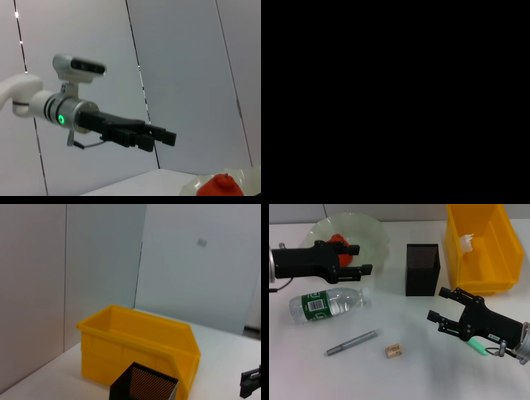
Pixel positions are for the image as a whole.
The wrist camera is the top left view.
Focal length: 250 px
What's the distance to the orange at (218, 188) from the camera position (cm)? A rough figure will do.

47 centimeters

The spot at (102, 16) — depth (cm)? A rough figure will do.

94 centimeters

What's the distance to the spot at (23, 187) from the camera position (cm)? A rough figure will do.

75 centimeters

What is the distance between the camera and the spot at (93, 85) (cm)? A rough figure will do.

89 centimeters

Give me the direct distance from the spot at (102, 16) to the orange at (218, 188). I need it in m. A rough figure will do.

0.73 meters

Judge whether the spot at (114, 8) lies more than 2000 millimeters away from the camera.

No

